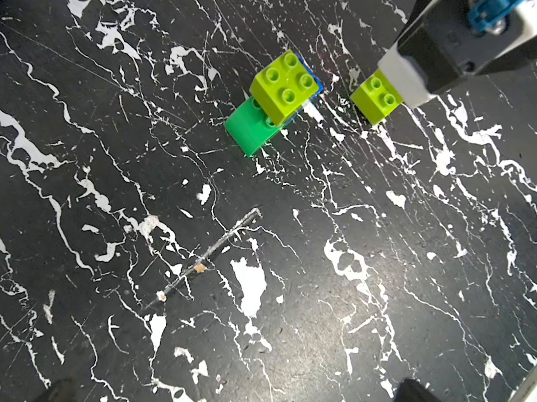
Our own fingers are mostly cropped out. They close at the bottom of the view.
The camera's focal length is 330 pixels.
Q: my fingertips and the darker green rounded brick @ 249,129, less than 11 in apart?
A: yes
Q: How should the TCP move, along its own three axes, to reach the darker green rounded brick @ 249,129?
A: 0.3 in right / 1.2 in up / 7.2 in forward
